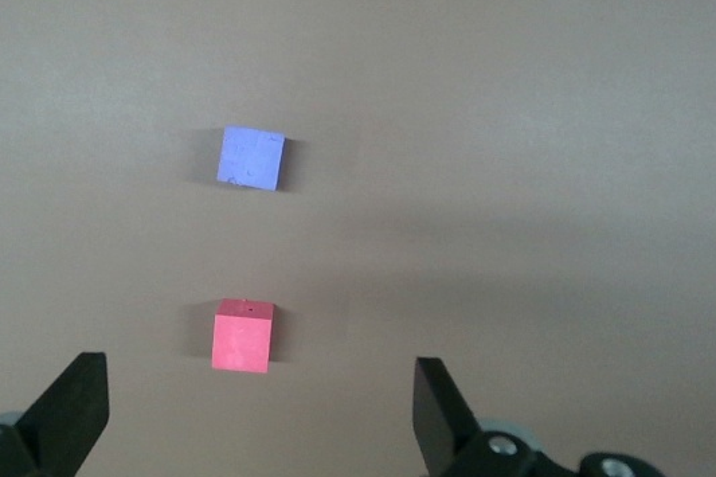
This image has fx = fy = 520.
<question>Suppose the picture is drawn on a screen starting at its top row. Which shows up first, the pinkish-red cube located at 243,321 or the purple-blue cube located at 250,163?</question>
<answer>the purple-blue cube</answer>
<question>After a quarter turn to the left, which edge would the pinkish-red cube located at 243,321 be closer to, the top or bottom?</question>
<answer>bottom</answer>
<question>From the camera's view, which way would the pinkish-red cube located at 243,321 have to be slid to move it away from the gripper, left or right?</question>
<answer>left</answer>
